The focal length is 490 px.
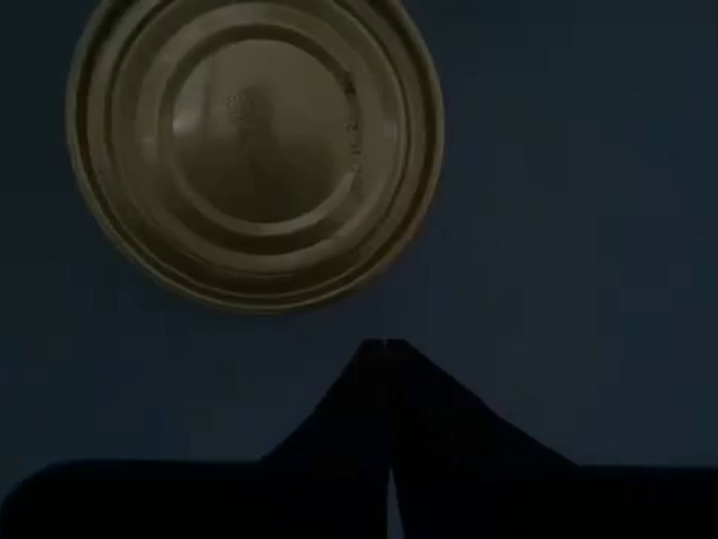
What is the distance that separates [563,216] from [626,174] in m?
0.027

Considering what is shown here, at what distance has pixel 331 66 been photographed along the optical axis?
0.460ft

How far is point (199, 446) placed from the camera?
0.487 feet

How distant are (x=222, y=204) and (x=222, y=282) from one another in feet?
0.074

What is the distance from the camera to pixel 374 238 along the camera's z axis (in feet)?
0.484

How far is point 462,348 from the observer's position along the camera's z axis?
0.163 meters

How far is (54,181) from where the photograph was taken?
0.429 feet

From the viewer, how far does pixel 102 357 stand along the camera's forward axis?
0.139m

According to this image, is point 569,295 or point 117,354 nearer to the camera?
point 117,354

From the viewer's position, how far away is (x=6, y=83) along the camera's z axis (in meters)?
0.125

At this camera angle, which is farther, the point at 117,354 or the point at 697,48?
the point at 697,48

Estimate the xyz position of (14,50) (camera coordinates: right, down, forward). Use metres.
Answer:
(-0.092, -0.058, 0.125)

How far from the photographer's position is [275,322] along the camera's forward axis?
5.86 inches

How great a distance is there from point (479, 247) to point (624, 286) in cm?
5.6

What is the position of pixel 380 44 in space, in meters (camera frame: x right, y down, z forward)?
(0.006, -0.064, 0.140)

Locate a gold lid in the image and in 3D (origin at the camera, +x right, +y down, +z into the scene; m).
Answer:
[255,150], at (-0.030, -0.034, 0.140)

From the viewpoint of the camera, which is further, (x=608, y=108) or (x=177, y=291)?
(x=608, y=108)

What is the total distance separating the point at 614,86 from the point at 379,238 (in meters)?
0.093
